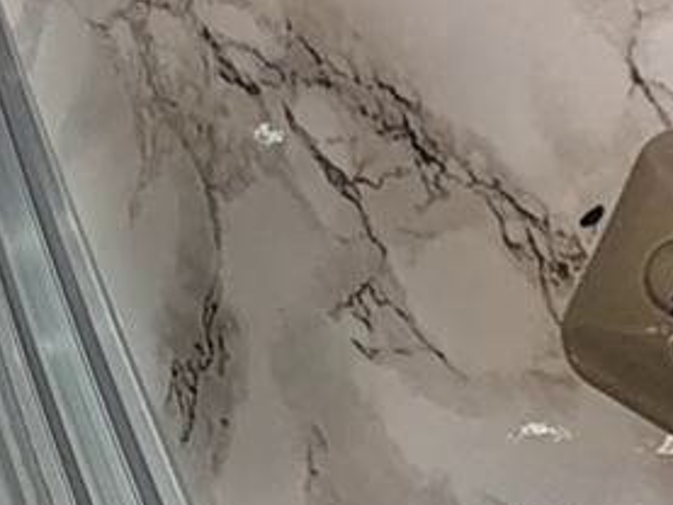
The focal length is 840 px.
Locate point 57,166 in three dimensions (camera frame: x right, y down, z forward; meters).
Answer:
(-0.090, -0.028, 0.260)

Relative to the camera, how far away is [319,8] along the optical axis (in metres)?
0.20

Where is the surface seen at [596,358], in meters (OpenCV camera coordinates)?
(0.045, 0.018, 0.140)

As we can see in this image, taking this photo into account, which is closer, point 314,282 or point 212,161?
point 314,282

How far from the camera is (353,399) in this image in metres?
0.19

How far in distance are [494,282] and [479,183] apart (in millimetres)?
21

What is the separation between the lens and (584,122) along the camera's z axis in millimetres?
163

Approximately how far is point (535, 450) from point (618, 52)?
0.267 ft

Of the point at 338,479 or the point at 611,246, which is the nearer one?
the point at 611,246

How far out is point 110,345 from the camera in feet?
0.78

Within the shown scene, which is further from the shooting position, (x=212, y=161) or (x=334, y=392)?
(x=212, y=161)

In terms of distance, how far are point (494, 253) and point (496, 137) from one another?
2.5 cm

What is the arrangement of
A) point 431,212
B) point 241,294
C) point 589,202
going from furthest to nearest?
point 241,294
point 431,212
point 589,202

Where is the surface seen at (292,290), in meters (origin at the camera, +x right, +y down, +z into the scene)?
(-0.011, 0.009, 0.202)

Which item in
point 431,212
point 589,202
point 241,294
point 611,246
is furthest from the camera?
point 241,294

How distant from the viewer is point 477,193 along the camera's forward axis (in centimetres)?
17.6

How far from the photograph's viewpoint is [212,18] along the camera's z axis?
0.736ft

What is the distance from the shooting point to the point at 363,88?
0.638 ft

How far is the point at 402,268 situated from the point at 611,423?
5.8cm

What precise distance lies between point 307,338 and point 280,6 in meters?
0.09

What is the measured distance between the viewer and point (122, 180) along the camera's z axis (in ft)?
0.79

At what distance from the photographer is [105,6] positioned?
253 millimetres

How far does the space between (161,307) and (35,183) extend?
2.96 inches
